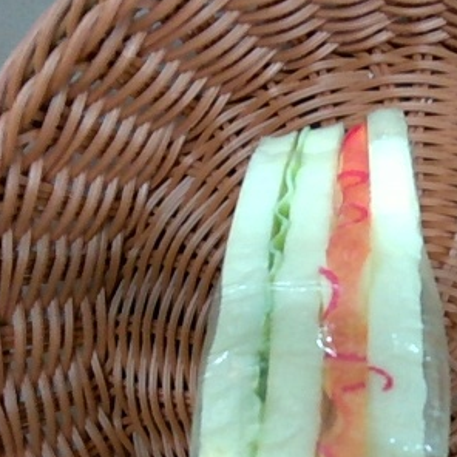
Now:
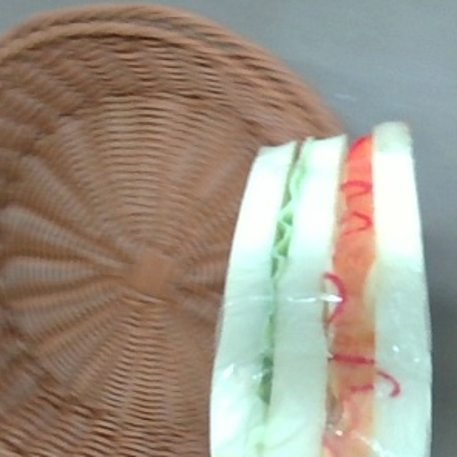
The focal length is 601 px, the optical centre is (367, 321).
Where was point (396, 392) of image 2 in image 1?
moved
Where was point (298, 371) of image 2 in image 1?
moved
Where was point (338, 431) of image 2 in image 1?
moved
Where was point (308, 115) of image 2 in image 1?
out of view
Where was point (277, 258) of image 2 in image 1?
moved
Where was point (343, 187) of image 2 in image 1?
moved
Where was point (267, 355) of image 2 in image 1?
moved
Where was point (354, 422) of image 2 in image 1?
moved
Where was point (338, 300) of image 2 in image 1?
moved
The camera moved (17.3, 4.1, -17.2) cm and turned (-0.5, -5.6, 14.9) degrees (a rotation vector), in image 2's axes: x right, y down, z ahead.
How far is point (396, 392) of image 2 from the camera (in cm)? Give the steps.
In image 1: it moved, so can't triangulate
Depth by eye ≈ 12.9 cm
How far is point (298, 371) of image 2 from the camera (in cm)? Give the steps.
In image 1: it moved, so can't triangulate
Depth by eye ≈ 12.9 cm
